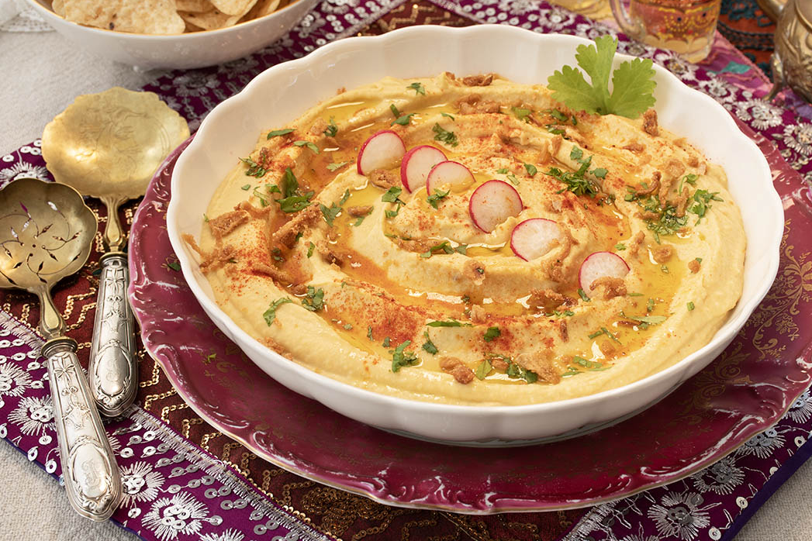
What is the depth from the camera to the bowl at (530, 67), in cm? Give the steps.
Edge pixels: (165, 231), (783, 231)
Real size across the view ≈ 25.6 cm
Apparent size = 783 - 165 = 618 px
Focal length ≈ 1630 px
Distance = focal length × real size / apparent size = 1630 × 25.6 / 618 = 67.5 cm
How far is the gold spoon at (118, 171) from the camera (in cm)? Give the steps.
Edge pixels: (163, 101), (101, 413)
Real size across the view ≈ 13.8 cm
Apparent size = √((163 - 101)² + (413 - 101)²) = 318 px
Distance = focal length × real size / apparent size = 1630 × 13.8 / 318 = 70.7 cm
